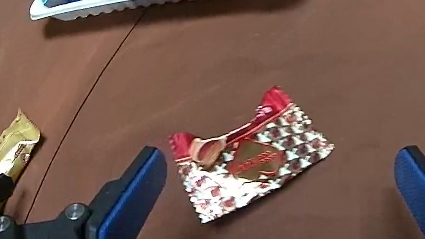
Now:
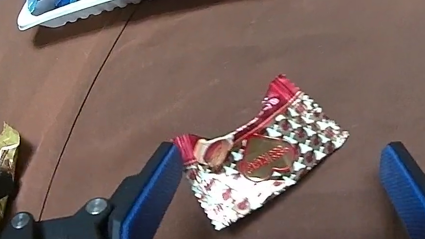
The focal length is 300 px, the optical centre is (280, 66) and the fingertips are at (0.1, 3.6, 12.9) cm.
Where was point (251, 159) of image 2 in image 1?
[240, 161]
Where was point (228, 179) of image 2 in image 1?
[218, 177]
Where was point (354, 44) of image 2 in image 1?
[349, 63]
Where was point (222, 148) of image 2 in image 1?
[215, 148]
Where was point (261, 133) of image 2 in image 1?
[252, 137]
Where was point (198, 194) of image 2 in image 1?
[188, 188]
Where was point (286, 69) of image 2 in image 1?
[283, 81]
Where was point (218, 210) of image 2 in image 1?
[206, 205]
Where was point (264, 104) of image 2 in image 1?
[257, 112]
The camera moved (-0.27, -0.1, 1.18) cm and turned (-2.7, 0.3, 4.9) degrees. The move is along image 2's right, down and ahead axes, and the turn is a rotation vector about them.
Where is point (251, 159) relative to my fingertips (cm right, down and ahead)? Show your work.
Match in image 1: (240, 161)
Lens distortion: small
With the camera's turn undone = (240, 161) rotated by (2.7, -0.3, -4.9) degrees = (247, 149)
Disparity in y = 149 − 159 = -10 px
Pixels from centre = 149 − 66 = 83 px
Depth = (focal length × move down − pixels from centre × move ahead) / disparity = (300 × (-0.1) − 83 × 1.18) / (-10) = (-30 − 97.94) / (-10) = -127.94 / (-10) = 12.8 cm
Right of the camera = (x − centre x) × depth / focal length = (251 − 280) × 12.8 / 300 = -1.2 cm
Down from the camera = (y − centre y) × depth / focal length = (159 − 66) × 12.8 / 300 = 4.0 cm
From the fingertips = (right, down, depth) − fingertips = (-1.2, 4.0, 12.8) − (0.1, 3.6, 12.9) = (-1.3, 0.4, -0.1) cm
Would the fingertips close on that exact spot? yes
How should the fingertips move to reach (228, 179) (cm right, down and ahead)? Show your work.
Match in image 1: (218, 177)
Lens distortion: too large to triangulate
Estimated depth ≈ 13.2 cm
Right of the camera ≈ -2.4 cm
Down from the camera ≈ 5.3 cm
From the fingertips = (right, down, depth) − fingertips = (-2.4, 5.3, 13.2) − (0.1, 3.6, 12.9) = (-2.5, 1.7, 0.3) cm
Would the fingertips close on that exact spot? maybe
